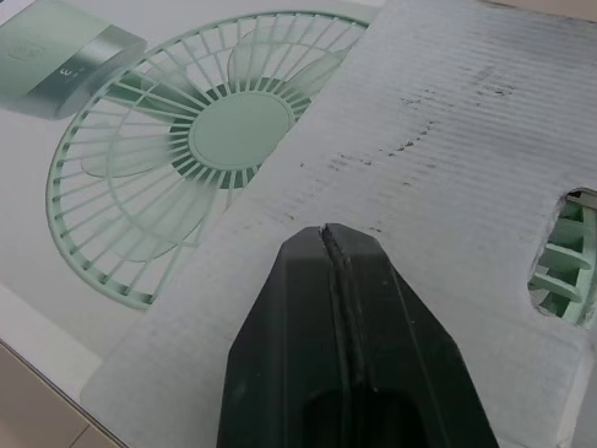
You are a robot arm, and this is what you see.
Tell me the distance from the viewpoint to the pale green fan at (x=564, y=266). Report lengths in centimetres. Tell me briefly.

Depth: 9.4 cm.

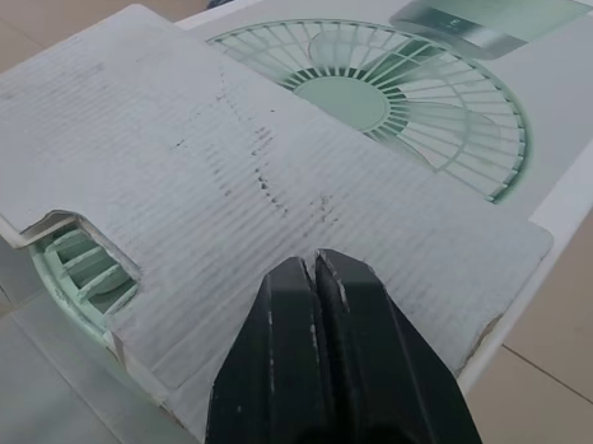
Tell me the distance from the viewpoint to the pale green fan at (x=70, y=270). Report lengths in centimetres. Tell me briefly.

Depth: 11.2 cm.

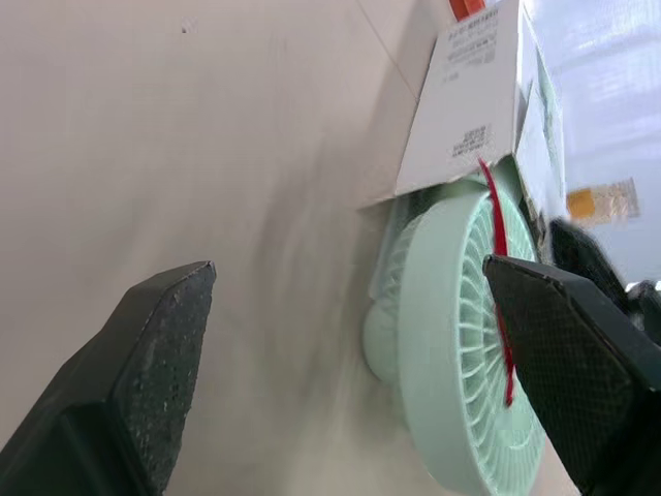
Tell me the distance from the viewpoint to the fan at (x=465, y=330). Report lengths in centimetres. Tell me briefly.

Depth: 16.0 cm.

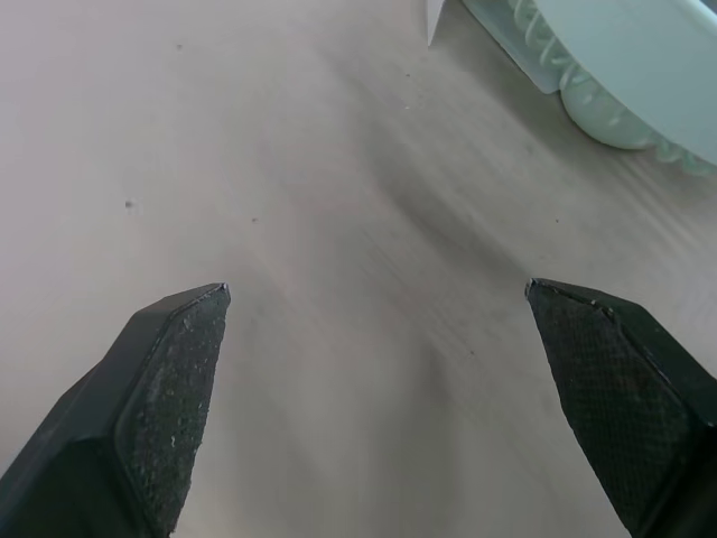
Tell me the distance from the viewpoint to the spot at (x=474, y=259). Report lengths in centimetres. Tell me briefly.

Depth: 14.5 cm.

